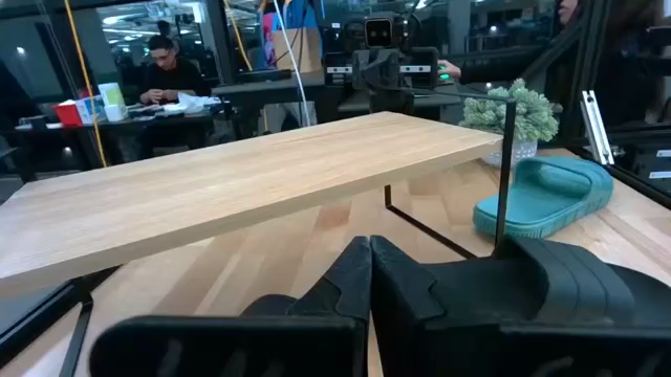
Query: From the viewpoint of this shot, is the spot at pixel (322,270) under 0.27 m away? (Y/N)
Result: N
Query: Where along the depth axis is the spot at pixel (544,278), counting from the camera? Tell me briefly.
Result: 0.268 m.
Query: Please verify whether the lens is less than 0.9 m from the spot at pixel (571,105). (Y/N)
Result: Y
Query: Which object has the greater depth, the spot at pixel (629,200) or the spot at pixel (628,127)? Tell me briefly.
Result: The spot at pixel (628,127) is further.
